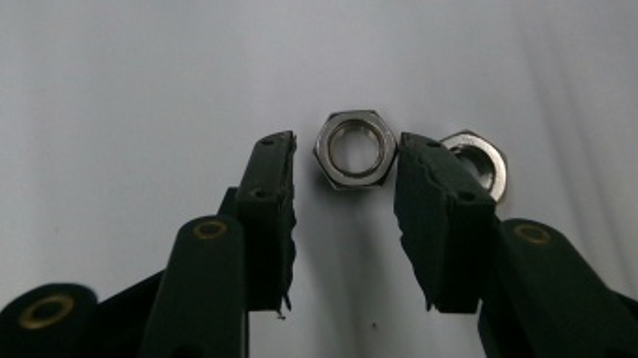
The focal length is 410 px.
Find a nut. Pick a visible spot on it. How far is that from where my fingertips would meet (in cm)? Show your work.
Where the fingertips would meet: at (337, 157), depth ≈ 11.2 cm
Nut: at (346, 122), depth ≈ 9.7 cm
Forward = object depth - fingertip depth = 9.7 - 11.2 = -1.5 cm
Right of the fingertips ≈ 0.1 cm
Down from the fingertips ≈ -0.9 cm
Total distance = √(forward² + right² + down²) = √((-1.5)² + 0.1² + (-0.9)²) = 1.8 cm
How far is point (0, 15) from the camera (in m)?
0.14
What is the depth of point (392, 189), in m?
0.12
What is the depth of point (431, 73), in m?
0.12
